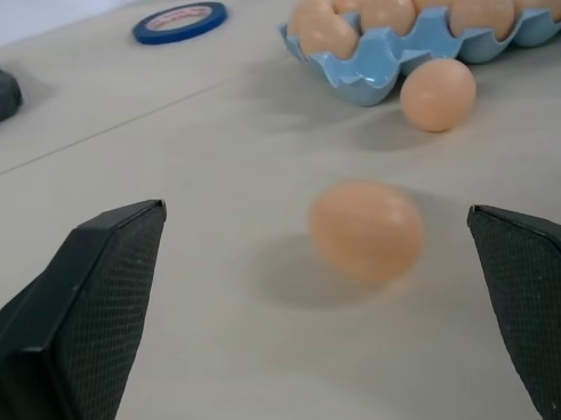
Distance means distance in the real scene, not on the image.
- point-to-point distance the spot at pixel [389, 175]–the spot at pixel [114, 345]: 17.6cm.
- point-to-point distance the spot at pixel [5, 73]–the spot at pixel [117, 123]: 16.1cm.
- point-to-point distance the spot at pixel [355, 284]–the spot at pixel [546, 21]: 23.7cm.
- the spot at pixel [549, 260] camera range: 7.3cm.
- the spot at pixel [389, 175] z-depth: 22.6cm.
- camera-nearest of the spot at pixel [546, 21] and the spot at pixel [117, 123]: The spot at pixel [546, 21].
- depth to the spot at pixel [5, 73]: 41.0cm.
